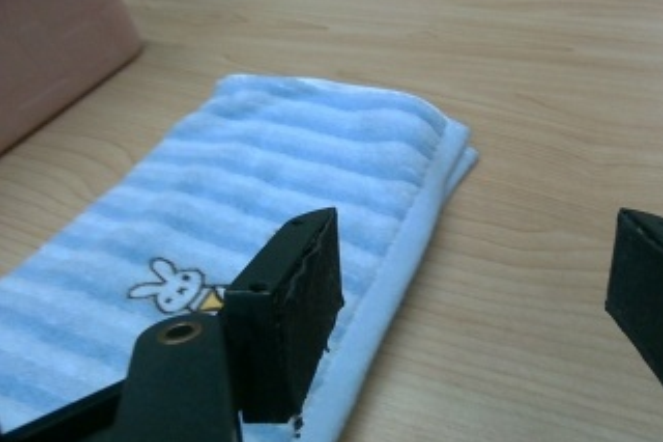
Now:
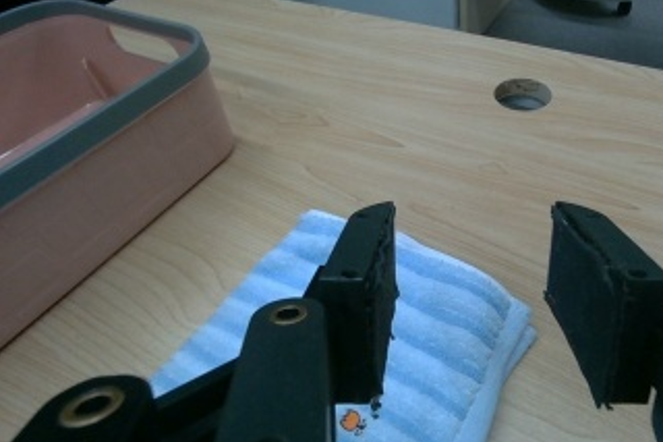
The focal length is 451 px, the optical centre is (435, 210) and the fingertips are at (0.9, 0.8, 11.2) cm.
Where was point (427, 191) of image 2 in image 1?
[356, 60]
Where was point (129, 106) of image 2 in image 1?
out of view
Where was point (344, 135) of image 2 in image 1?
[265, 27]
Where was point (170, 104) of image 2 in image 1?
out of view
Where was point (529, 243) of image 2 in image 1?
[464, 87]
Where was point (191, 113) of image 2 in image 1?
out of view
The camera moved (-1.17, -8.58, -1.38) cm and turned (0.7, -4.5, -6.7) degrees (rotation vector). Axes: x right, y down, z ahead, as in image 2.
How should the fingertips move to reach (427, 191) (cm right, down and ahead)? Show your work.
Same point in image 1: (356, 60)
Lens distortion: small
Corrected for the turn = (356, 60) rotated by (-0.7, 4.5, 6.7) degrees = (410, 61)
Disparity in y = 61 - 191 = -130 px
Pixels from centre = 61 - 210 = -149 px
Depth = (focal length * move down - pixels from centre * move ahead) / disparity = (451 * (-8.58) - (-149) * (-1.38)) / (-130) = (-3869.58 - 205.62) / (-130) = -4075.2 / (-130) = 31.3 cm
Right of the camera = (x - centre x) * depth / focal length = (427 - 435) * 31.3 / 451 = -0.6 cm
Down from the camera = (y - centre y) * depth / focal length = (191 - 210) * 31.3 / 451 = -1.3 cm
Offset = (right, down, depth) - fingertips = (-0.6, -1.3, 31.3) - (0.9, 0.8, 11.2) = (-1.5, -2.1, 20.1) cm
Between the fingers? no
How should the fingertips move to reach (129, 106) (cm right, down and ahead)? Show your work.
Same point in image 1: out of view, so can't triangulate
Depth ~ 25.9 cm
Right of the camera = (x - centre x) * depth / focal length = (129 - 435) * 25.9 / 451 = -17.6 cm
Down from the camera = (y - centre y) * depth / focal length = (106 - 210) * 25.9 / 451 = -6.0 cm
Offset = (right, down, depth) - fingertips = (-17.6, -6.0, 25.9) - (0.9, 0.8, 11.2) = (-18.5, -6.8, 14.7) cm
Between the fingers? no
